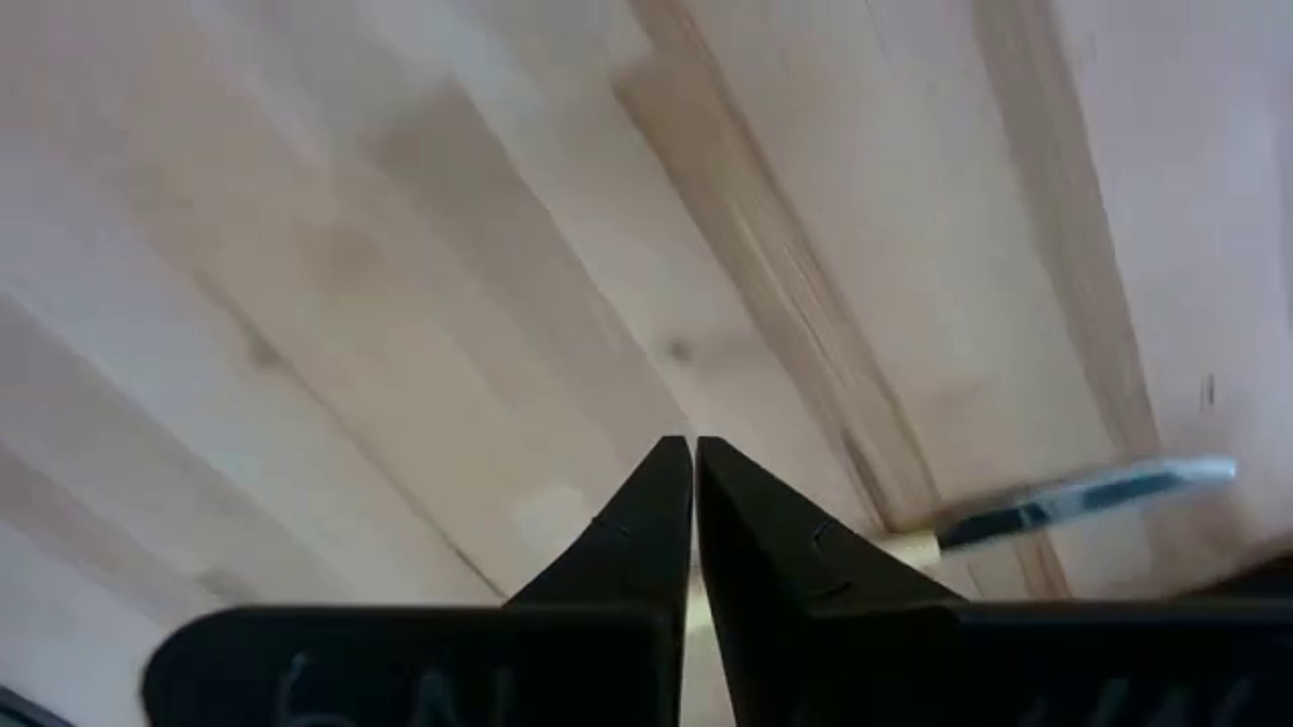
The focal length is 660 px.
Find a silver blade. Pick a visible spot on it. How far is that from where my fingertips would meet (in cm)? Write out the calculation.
Where the fingertips would meet: at (705, 473), depth ~ 10.9 cm
Silver blade: at (1083, 495), depth ~ 23.2 cm
Forward = object depth - fingertip depth = 23.2 - 10.9 = 12.3 cm
Right of the fingertips ~ 14.7 cm
Down from the fingertips ~ 2.9 cm
Distance = sqrt(forward**2 + right**2 + down**2) = sqrt(12.3**2 + 14.7**2 + 2.9**2) = 19.4 cm
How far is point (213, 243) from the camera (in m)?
0.18
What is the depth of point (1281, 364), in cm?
21.0
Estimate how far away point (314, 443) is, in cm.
21.1
